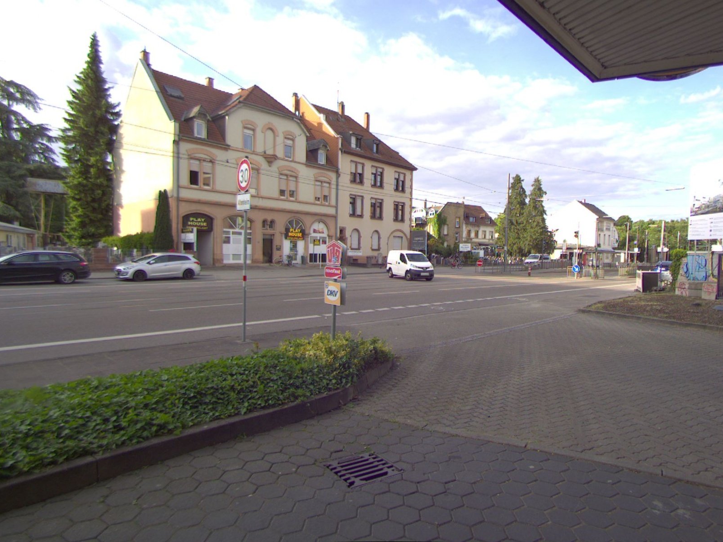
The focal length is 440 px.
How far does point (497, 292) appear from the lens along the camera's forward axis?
19481 mm

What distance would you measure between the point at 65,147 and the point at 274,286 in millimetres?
31424

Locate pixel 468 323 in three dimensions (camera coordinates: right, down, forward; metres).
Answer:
(2.73, 1.29, 11.14)

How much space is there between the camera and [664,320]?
34.1ft

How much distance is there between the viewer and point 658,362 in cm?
644

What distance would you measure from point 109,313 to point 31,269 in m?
13.0

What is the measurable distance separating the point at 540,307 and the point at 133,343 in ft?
38.6

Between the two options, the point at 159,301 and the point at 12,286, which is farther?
the point at 12,286

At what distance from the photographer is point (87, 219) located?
41.6 m

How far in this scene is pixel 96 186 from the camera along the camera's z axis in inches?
1661

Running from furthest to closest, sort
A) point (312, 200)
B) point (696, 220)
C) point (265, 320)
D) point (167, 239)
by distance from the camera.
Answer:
point (312, 200), point (167, 239), point (696, 220), point (265, 320)

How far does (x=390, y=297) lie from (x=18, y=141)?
73.9 m

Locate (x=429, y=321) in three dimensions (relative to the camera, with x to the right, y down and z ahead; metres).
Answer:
(1.76, 1.25, 11.26)

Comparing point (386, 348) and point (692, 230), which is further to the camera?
point (692, 230)

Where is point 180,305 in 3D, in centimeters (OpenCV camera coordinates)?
(-520, 96, 1326)

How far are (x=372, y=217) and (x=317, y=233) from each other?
789cm

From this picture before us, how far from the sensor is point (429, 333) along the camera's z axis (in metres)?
9.78

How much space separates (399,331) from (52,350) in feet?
20.7

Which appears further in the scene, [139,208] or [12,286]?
[139,208]

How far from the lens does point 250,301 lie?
14.4 meters

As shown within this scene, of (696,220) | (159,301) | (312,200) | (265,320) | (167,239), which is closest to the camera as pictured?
(265,320)

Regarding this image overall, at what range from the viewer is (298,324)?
33.6 feet

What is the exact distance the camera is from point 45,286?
59.9 ft
